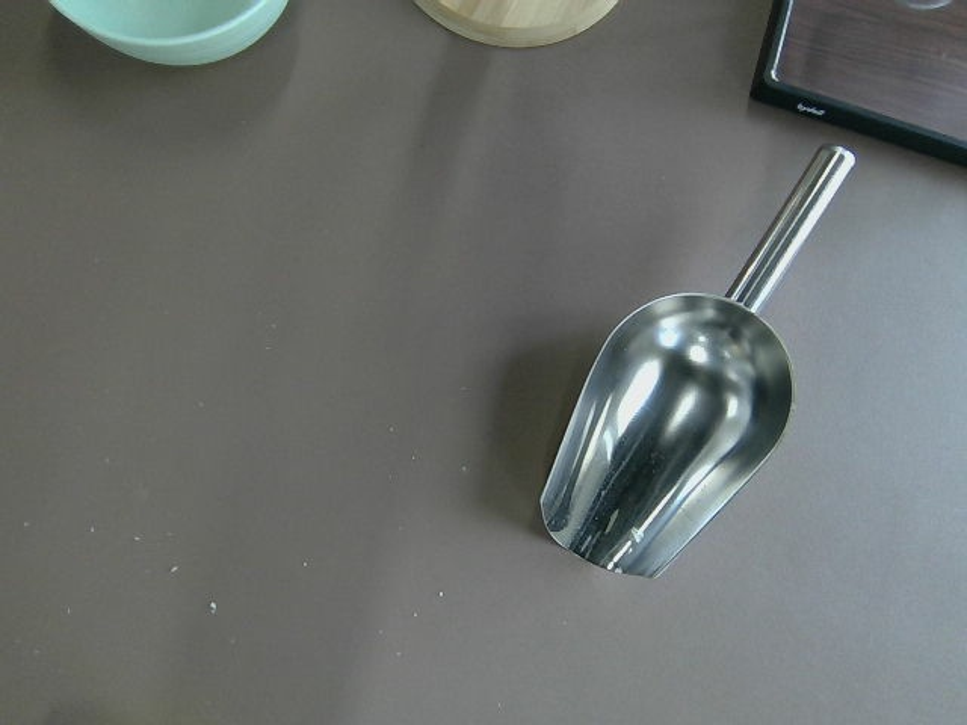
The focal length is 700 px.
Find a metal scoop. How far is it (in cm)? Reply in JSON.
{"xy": [683, 408], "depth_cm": 35.6}
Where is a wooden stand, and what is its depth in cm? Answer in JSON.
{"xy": [511, 23], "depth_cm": 39.1}
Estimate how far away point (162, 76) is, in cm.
38.5
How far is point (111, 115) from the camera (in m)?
0.380
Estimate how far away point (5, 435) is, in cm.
35.3
